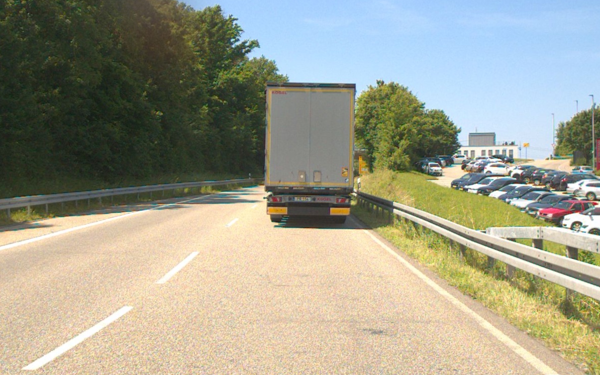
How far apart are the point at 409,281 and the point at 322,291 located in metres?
1.84

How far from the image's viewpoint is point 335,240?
19256mm

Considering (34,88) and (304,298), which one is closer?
(304,298)

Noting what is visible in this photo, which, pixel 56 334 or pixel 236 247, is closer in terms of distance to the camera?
pixel 56 334

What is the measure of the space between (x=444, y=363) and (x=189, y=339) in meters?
2.32

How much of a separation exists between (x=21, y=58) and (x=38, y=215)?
29.3 ft

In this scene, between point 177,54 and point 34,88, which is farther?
point 177,54

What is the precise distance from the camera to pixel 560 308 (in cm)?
913

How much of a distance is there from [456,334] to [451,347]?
614mm

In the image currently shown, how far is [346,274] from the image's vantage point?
12.6 metres

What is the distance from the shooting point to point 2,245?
16976 millimetres

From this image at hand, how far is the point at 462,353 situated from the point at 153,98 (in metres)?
56.4

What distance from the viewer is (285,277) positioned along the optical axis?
478 inches

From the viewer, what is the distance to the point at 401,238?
19471mm

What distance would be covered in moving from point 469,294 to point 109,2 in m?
37.3

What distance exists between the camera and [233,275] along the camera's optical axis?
12346 millimetres

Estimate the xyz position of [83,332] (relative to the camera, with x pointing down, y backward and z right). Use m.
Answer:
(1.32, -7.81, -2.08)

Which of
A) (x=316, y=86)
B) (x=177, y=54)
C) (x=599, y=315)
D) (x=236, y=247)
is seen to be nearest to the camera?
(x=599, y=315)

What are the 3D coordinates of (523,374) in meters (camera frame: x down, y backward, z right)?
(1.41, -6.47, 1.78)

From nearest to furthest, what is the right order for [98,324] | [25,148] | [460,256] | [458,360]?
1. [458,360]
2. [98,324]
3. [460,256]
4. [25,148]

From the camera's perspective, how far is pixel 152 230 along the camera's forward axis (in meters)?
21.2

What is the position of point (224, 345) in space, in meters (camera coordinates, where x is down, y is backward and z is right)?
(1.35, -7.28, -0.67)

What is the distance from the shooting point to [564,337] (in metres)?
7.70
